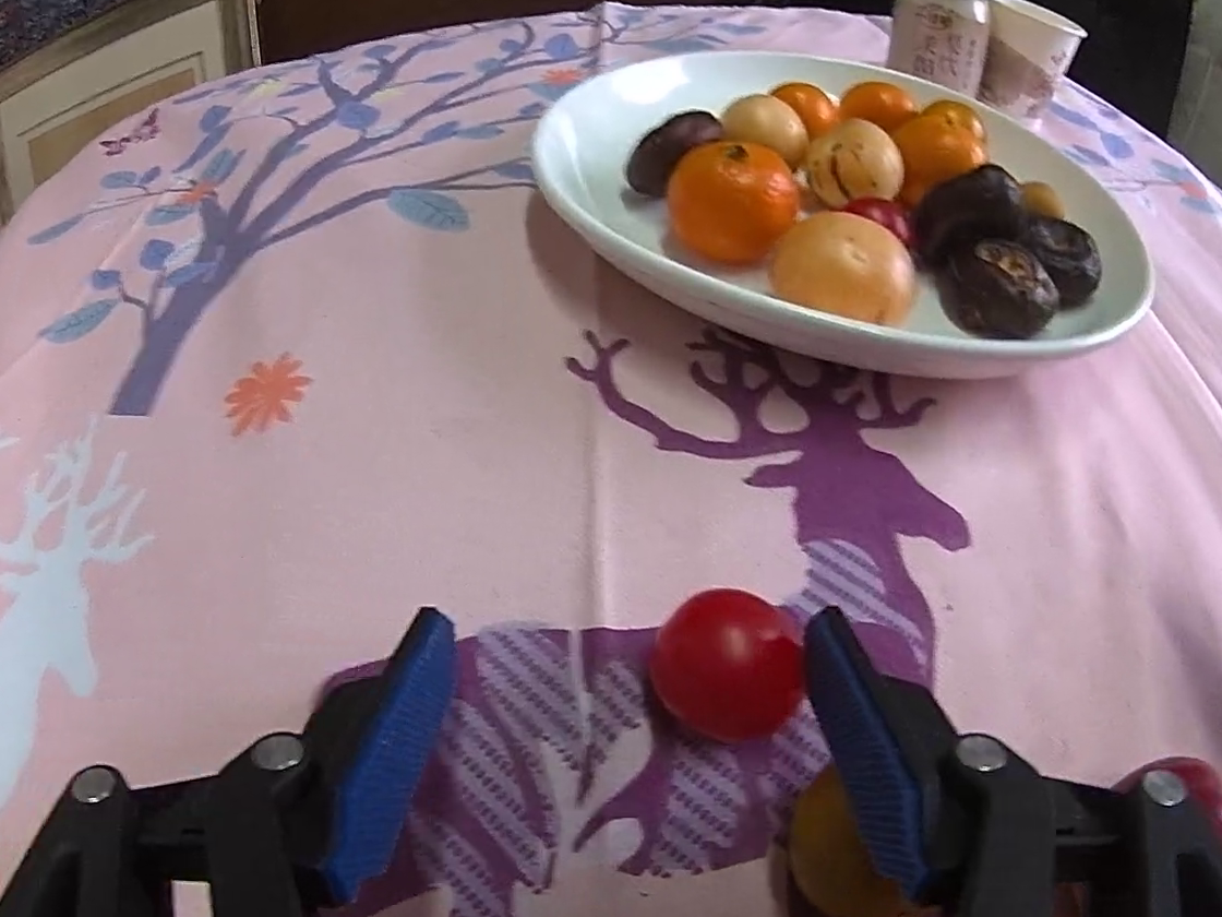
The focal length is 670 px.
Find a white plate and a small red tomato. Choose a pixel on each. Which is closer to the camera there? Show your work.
White plate: at (585, 141), depth ≈ 25.7 cm
Small red tomato: at (725, 663), depth ≈ 11.9 cm
Compare the depths: 11.9 < 25.7
Closer: small red tomato
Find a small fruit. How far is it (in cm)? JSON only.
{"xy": [731, 195], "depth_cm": 19.8}
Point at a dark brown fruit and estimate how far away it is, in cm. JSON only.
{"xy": [677, 135], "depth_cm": 22.2}
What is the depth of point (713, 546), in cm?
16.0
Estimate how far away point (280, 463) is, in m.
0.176
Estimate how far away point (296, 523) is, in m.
0.163
